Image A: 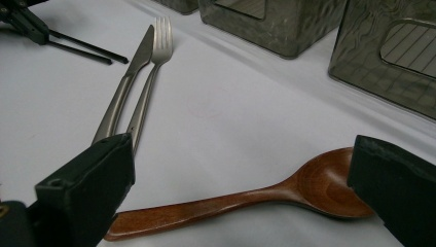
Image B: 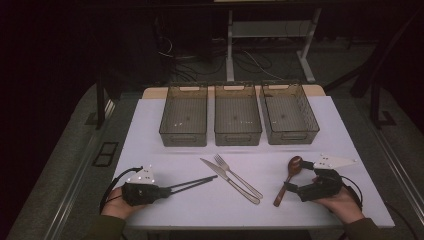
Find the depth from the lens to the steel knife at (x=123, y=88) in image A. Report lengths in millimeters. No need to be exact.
227 mm.
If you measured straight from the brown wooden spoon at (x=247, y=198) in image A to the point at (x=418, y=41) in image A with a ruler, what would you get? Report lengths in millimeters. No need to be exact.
234 mm.
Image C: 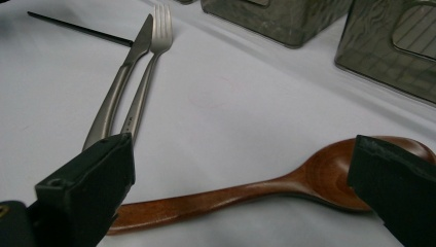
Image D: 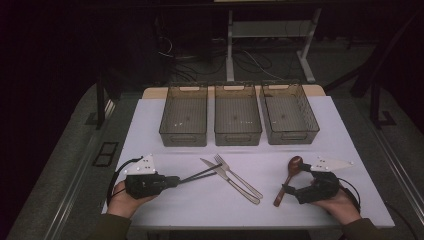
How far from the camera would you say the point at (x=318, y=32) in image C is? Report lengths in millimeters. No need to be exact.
223 mm.
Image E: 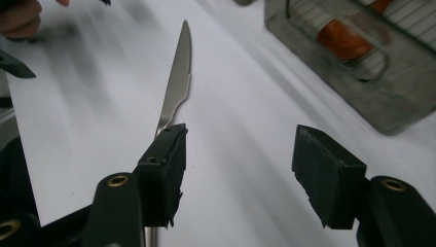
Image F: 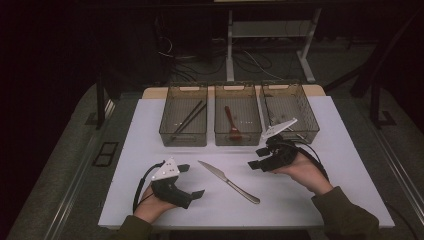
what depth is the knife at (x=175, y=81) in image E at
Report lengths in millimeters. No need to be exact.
212 mm.
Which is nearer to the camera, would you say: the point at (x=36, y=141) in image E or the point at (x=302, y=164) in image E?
The point at (x=302, y=164) in image E.
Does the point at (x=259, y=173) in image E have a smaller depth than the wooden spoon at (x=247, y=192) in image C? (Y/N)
N.
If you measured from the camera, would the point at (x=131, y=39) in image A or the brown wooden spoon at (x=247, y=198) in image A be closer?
The brown wooden spoon at (x=247, y=198) in image A.
